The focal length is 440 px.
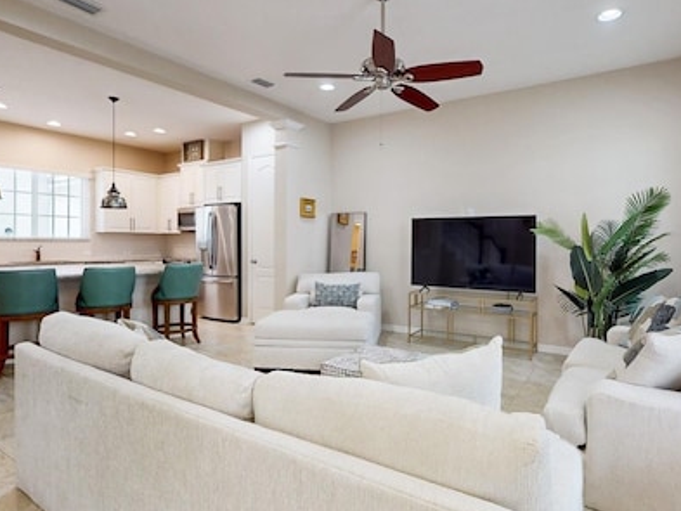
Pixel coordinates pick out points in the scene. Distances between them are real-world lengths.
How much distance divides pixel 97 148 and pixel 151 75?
413 cm

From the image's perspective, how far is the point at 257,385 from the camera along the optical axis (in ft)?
4.59

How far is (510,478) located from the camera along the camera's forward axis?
0.92m

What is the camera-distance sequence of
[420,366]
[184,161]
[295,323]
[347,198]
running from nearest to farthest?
[420,366] → [295,323] → [347,198] → [184,161]

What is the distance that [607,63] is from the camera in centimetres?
400

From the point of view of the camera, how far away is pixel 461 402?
3.52 ft

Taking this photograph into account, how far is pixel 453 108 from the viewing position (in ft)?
17.3

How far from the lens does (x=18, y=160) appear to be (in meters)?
6.62

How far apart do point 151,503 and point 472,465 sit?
1.12m

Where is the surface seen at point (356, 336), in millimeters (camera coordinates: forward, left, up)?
(3953, -155, -724)

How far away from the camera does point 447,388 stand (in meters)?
1.43

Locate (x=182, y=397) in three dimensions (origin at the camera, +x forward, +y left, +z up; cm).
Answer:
(153, 52, -48)

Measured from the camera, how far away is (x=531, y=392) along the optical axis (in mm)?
3480

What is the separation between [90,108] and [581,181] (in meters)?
5.95

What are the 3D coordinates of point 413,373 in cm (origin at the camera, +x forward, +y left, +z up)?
(141, -24, -38)

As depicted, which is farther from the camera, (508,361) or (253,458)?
(508,361)

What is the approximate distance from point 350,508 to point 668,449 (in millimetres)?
1581

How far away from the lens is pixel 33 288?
406cm

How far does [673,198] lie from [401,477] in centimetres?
434

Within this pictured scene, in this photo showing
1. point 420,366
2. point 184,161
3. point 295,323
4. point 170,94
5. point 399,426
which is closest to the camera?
point 399,426

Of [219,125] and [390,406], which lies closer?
[390,406]

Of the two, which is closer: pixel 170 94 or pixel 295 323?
pixel 295 323

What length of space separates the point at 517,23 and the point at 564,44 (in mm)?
640
